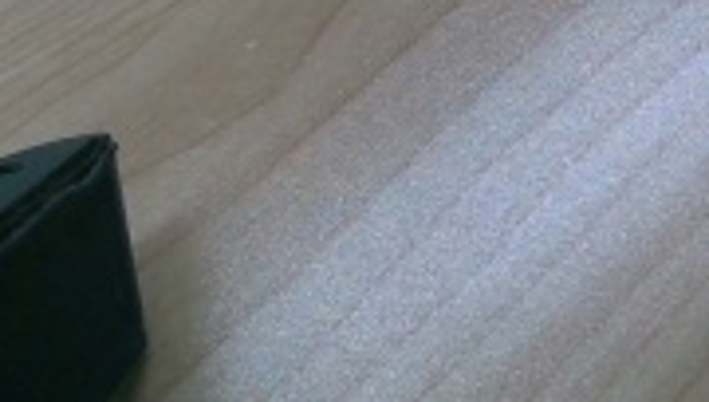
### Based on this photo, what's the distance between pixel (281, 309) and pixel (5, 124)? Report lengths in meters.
0.043 m

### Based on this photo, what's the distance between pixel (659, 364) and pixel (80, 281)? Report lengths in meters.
0.060 m

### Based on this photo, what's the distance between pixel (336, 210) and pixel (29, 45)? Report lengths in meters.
0.047 m

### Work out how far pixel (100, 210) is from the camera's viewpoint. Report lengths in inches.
3.3 in

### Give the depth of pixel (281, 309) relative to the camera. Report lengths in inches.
4.0 in

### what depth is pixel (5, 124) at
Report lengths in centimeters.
11.5 cm

